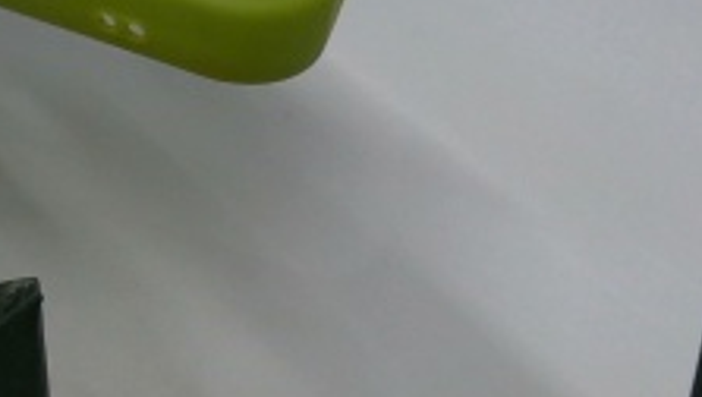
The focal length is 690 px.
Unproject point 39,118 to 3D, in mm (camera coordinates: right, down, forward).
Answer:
(-96, -25, 206)

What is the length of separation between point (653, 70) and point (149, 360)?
0.698 feet

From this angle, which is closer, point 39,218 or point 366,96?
point 39,218

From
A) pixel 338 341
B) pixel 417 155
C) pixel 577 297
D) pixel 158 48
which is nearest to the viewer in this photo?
pixel 158 48

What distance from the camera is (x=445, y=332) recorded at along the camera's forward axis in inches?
7.09

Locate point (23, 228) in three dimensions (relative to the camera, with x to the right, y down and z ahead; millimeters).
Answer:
(-89, 8, 179)

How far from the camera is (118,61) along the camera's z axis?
0.228m

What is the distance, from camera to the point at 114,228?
18.4 centimetres

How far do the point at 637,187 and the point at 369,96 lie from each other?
91 mm

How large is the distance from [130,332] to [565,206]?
13.4cm

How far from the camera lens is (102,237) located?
0.182m

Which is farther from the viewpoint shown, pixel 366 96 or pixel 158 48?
pixel 366 96

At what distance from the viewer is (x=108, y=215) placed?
18.7cm

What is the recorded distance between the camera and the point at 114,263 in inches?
6.98

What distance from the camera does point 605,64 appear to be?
268 mm

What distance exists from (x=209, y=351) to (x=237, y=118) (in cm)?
8.3

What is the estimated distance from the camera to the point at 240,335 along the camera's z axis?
0.170 metres

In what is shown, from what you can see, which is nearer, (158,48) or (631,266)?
(158,48)

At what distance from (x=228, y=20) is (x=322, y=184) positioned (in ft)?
0.376

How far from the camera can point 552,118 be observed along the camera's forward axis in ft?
0.796

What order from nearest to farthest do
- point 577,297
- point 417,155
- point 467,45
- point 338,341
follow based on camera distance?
point 338,341
point 577,297
point 417,155
point 467,45

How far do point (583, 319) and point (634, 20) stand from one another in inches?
5.98

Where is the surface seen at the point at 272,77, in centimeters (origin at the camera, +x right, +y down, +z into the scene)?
(-1.2, -1.7, 10.0)
